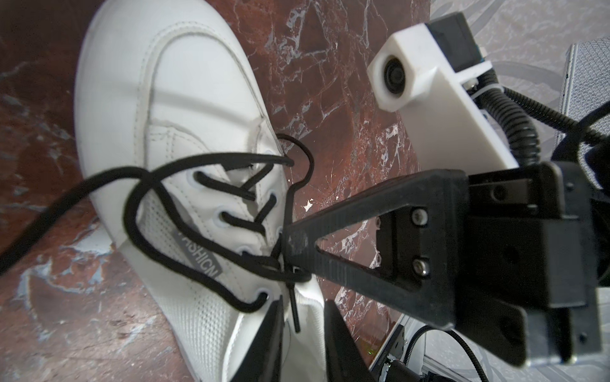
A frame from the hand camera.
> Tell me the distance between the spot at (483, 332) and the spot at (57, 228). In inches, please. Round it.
approximately 7 inches
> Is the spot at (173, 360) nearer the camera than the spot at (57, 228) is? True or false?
false
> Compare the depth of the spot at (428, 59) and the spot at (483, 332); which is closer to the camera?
the spot at (483, 332)
